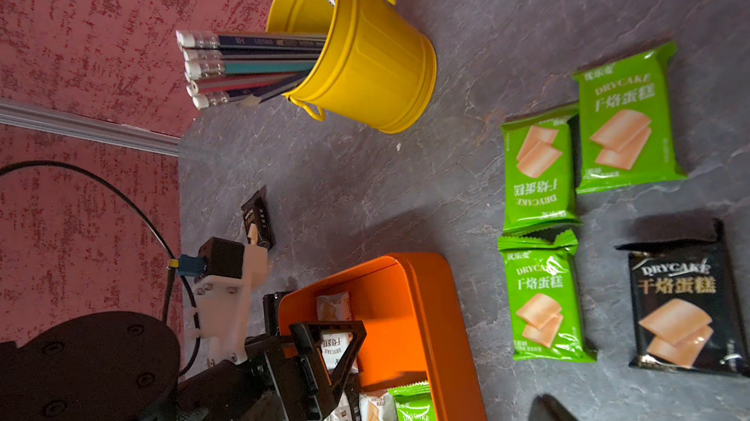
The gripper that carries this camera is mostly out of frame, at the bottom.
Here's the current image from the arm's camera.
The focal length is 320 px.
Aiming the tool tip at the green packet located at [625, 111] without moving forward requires 12.9 cm to the right and 6.6 cm up.
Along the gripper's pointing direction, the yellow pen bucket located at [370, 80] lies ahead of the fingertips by 20.6 cm.
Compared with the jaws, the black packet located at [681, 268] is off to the right.
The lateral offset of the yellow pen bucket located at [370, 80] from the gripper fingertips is 2.6 cm to the left.
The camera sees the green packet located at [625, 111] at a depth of 18.5 cm.
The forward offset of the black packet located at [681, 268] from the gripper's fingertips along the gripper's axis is 7.9 cm.
